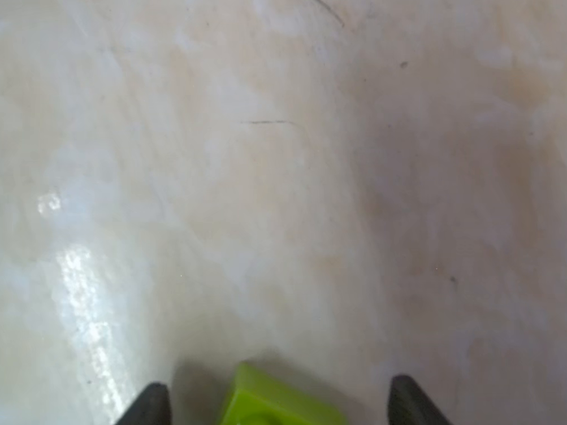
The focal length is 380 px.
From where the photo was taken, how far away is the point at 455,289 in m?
0.114

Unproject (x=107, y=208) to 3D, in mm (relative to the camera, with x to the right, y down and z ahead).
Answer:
(-50, -1, 107)

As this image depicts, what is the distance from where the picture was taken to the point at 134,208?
0.107 m

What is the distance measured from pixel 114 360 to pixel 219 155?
59 millimetres

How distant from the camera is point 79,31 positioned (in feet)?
0.357

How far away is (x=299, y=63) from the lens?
114 millimetres

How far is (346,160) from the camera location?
4.47 inches

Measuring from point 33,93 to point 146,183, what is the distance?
0.041 meters

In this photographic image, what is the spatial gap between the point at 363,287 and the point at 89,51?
103 mm

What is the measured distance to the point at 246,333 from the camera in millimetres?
108

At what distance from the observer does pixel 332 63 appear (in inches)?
4.53

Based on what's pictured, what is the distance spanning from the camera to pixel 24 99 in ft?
0.349

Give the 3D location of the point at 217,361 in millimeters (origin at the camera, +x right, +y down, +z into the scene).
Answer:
(-18, 38, 107)

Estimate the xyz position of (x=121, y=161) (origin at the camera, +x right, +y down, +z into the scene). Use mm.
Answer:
(-47, -14, 108)

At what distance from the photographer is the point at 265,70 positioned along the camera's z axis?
0.113 m

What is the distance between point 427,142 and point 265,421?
0.085m

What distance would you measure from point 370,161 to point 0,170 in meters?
0.106

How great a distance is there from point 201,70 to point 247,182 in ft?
0.112
